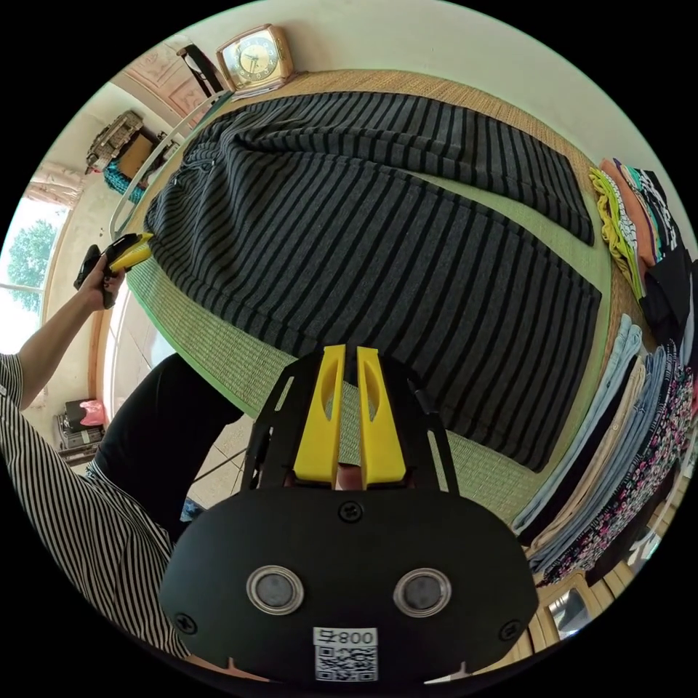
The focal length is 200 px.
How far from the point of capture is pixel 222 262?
0.229m

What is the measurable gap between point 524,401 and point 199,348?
415 mm

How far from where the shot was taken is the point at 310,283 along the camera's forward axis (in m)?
0.211

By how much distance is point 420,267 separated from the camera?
0.190m

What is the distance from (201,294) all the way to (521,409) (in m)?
0.428

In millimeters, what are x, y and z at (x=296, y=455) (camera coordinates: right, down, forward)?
(-19, 35, 63)

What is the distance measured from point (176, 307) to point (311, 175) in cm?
29.0

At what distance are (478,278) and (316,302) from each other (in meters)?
0.173

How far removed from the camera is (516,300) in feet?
0.568

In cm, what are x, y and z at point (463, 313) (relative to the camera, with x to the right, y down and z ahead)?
(11.2, -4.1, 18.4)

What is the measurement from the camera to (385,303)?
197 millimetres

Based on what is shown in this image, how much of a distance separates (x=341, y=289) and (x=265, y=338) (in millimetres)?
100

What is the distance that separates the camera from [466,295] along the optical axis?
0.600 feet

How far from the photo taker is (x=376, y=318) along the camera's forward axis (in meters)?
0.198

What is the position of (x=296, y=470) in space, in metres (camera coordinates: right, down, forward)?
(-0.018, 0.038, 0.059)

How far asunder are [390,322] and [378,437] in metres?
0.143

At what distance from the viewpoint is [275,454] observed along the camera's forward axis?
63mm

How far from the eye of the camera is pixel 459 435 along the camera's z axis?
0.614ft
